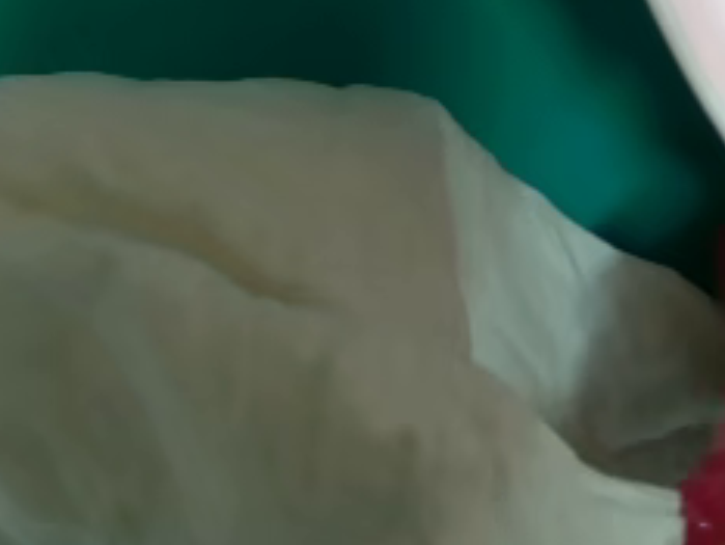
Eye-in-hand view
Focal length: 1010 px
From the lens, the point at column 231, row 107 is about 9.4 cm away.
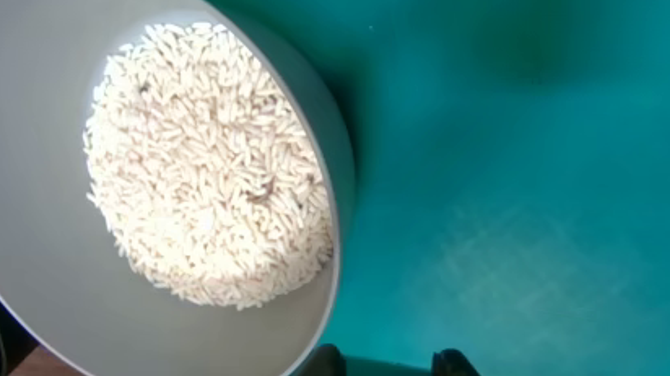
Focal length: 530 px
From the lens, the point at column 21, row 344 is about 19.4 cm away.
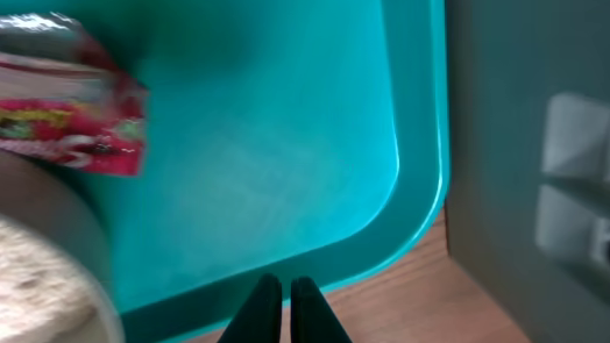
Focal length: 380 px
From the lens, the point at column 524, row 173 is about 13.2 cm away.
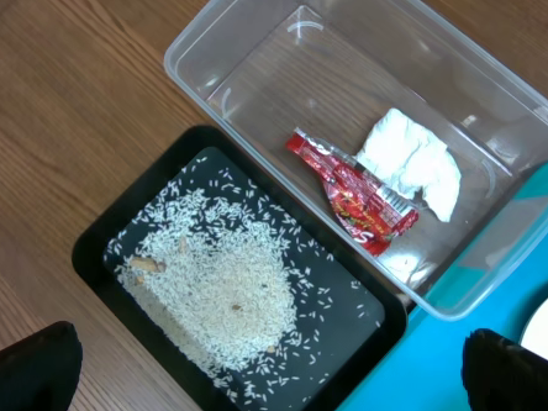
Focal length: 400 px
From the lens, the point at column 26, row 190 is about 43.0 cm away.
